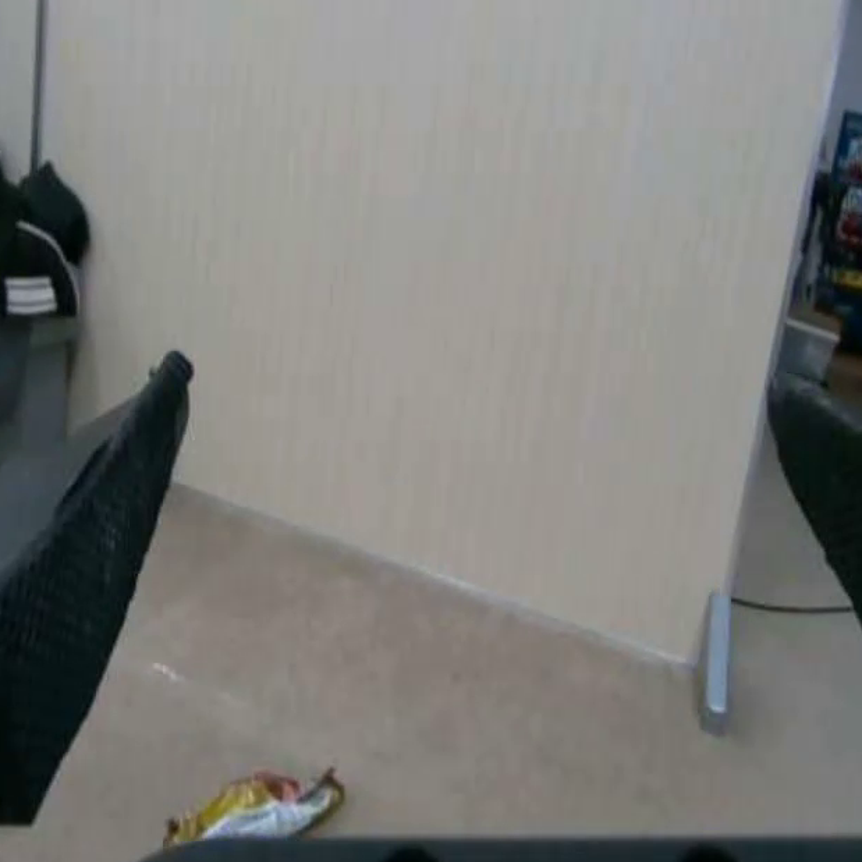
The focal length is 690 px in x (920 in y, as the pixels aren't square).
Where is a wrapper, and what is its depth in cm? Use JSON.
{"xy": [252, 808], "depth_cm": 65.6}
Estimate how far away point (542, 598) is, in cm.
115.4
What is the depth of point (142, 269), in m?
1.25
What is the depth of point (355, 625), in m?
1.03
